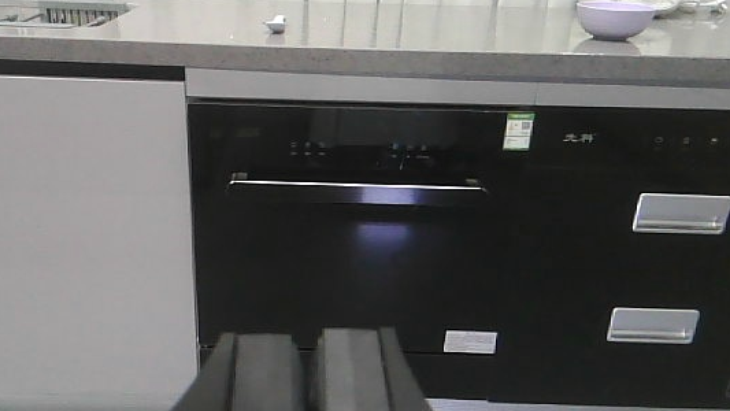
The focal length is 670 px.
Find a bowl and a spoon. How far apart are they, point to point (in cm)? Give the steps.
Bowl: pixel (615, 19), depth ≈ 116.9 cm
Spoon: pixel (275, 25), depth ≈ 120.5 cm
Offset in the image plane ≈ 58.5 cm
Depth offset = 120.5 − 116.9 = 3.6 cm
Distance = √(offset in the image plane² + depth offset²) = √(58.5² + 3.6²) = 58.6 cm
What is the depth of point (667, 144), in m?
1.154
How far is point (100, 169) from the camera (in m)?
1.189
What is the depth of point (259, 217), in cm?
121.0
